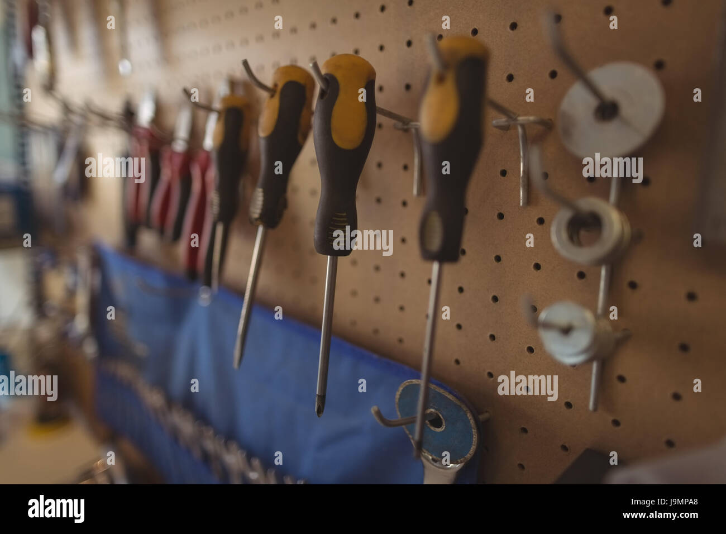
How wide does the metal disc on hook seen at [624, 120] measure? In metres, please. 0.056
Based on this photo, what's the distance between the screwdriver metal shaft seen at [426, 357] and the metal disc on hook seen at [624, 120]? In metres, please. 0.149
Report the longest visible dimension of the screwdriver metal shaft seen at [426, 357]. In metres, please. 0.095
